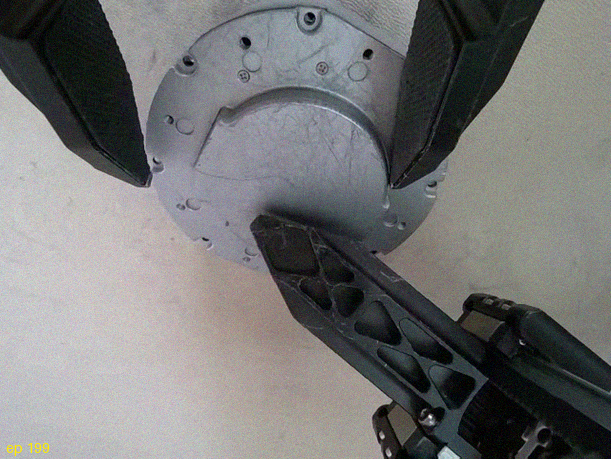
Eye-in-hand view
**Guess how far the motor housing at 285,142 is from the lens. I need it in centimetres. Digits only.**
9.9

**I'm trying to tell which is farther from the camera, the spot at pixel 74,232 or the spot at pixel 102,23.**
spot at pixel 74,232

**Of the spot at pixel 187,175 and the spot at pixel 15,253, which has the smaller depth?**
spot at pixel 187,175

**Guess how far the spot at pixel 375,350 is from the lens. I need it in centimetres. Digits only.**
8.9

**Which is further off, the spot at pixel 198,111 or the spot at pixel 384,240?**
spot at pixel 384,240

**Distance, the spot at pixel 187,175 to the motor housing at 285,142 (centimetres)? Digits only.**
3.1

